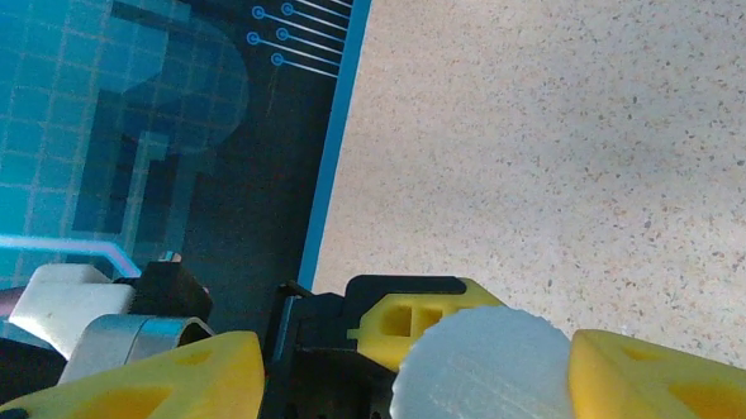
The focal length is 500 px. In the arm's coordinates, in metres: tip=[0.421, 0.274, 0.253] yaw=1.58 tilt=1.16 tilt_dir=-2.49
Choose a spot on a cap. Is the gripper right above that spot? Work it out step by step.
Cap: pixel (488, 395)
Spot straight below the gripper: (434, 356)
Error right in the picture ≈ 0.007 m
Error up in the picture ≈ -0.007 m
Picture right, in the arm's axes = (cos(yaw), sin(yaw)) = (cos(1.58), sin(1.58)) = (-0.009, 1.000)
Picture up, in the arm's axes = (-sin(yaw), cos(yaw)) = (-1.000, -0.009)
Move = error right × picture right + error up × picture up = 0.007 × (-0.009, 1.000) + (-0.007) × (-1.000, -0.009) = (0.007, 0.007) m
Goal = tip + move = (0.421, 0.274) + (0.007, 0.007) = (0.428, 0.281) m
Distance to move = √(0.007² + 0.007²) = 0.010 m
Lined up (within 0.02 m)? 0.010 < 0.02, so yes
